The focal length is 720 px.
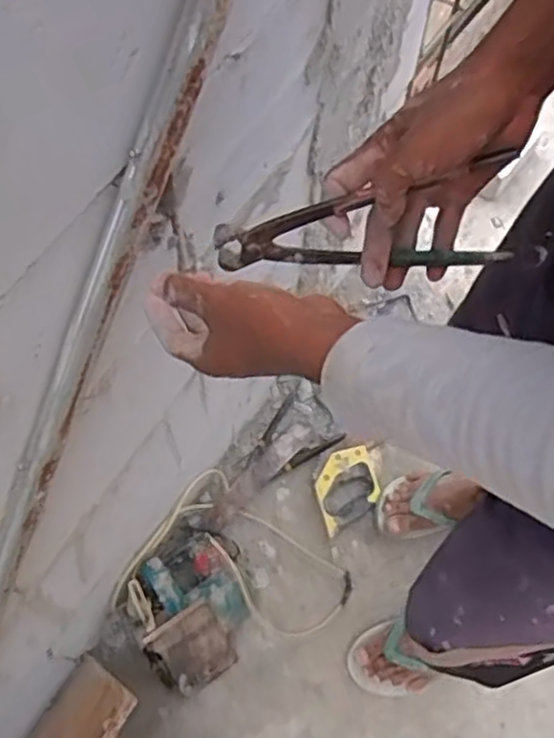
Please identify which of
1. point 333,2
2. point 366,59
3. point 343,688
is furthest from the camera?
point 343,688

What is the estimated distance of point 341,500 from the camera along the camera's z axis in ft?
4.091

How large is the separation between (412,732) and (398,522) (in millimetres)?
327

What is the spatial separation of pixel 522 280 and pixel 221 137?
299 mm

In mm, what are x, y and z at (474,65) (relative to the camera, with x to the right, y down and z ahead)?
(120, -184, 437)

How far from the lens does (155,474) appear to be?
3.222 ft

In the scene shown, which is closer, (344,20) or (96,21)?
(96,21)

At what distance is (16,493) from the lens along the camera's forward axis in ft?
1.994

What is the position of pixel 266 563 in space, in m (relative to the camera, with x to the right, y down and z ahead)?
(-0.019, 0.331, 1.215)

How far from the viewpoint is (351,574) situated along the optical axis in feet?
3.916

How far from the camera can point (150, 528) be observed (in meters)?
1.084

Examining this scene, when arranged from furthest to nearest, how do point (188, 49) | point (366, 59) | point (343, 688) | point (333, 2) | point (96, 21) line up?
1. point (343, 688)
2. point (366, 59)
3. point (333, 2)
4. point (188, 49)
5. point (96, 21)

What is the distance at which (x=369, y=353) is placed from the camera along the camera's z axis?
416mm

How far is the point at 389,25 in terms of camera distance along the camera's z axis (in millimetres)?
883

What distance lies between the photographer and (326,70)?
758 millimetres

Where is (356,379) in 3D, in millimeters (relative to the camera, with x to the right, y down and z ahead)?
(46, 6, 413)

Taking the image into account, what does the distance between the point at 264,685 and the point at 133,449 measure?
52.6cm

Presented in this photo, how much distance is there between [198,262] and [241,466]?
2.075ft

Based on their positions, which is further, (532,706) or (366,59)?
(532,706)

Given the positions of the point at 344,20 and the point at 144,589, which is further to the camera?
the point at 144,589

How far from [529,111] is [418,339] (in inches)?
6.64

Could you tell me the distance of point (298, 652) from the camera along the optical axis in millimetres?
1156

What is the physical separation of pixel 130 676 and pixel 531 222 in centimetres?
86.8
